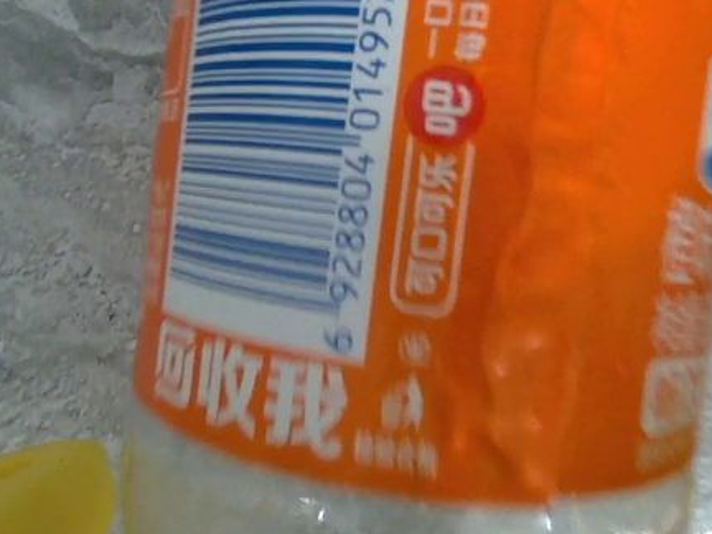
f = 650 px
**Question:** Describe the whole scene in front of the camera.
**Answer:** A clear bottle with an orange wrapper fills most of the view, showing a blue-and-white barcode and white Chinese text. Behind it is a grey, stone-like surface, and a yellow object pokes in at the lower left corner. The image is slightly blurry.

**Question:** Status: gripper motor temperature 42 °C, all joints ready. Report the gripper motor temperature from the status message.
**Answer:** The gripper motor temperature is 42 °C.

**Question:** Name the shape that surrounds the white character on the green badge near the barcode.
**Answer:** The badge near the barcode is red rather than green, and it is a circle.

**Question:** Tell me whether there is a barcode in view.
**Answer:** Yes, there is.

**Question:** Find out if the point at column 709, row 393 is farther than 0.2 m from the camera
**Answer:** no

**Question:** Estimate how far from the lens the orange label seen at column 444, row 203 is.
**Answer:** approximately 0.051 m

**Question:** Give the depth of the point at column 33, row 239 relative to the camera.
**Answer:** approximately 0.120 m

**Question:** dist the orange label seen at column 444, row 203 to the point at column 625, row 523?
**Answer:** approximately 0.035 m

